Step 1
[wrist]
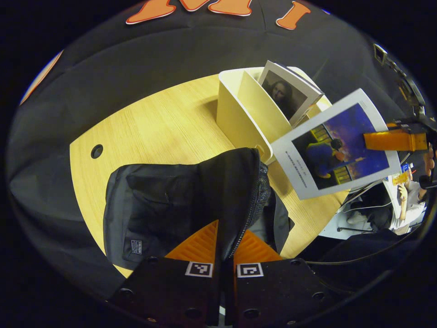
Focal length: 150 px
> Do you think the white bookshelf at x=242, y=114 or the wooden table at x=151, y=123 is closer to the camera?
white bookshelf
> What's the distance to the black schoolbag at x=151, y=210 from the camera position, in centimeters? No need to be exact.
29
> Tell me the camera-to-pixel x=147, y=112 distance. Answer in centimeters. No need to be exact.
46
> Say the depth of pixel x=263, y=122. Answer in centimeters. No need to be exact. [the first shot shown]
37
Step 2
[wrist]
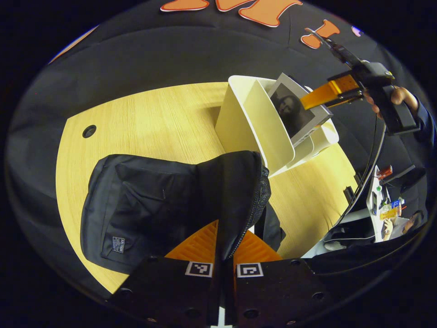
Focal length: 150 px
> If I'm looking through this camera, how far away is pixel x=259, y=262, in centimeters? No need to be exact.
6
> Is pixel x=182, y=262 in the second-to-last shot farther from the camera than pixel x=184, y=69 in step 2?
no
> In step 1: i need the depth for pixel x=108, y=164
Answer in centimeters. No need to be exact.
38
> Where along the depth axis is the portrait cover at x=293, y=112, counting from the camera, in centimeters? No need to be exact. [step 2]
30
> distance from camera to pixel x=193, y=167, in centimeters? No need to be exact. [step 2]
34
